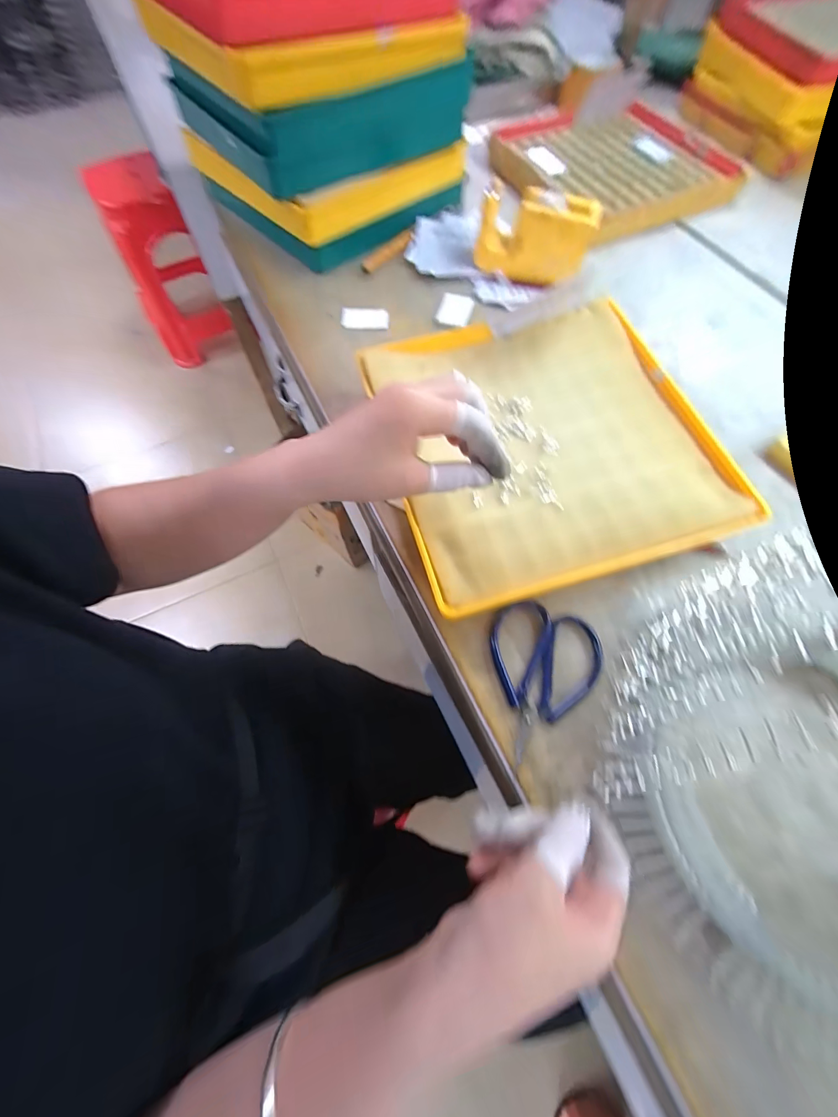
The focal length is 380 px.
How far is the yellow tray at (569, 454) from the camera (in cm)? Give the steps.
Opposite edges: (433, 599), (766, 502)
True span ≈ 31.8 cm
Span in pixels = sqrt((766 - 433)^2 + (599 - 502)^2) = 347 px
Distance = focal length * true span / span in pixels = 380 * 31.8 / 347 = 34.8 cm
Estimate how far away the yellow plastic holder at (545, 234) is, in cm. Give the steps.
Opposite edges: (479, 226), (592, 246)
True span ≈ 13.7 cm
Span in pixels = sqrt((592 - 479)^2 + (246 - 226)^2) = 115 px
Distance = focal length * true span / span in pixels = 380 * 13.7 / 115 = 45.3 cm
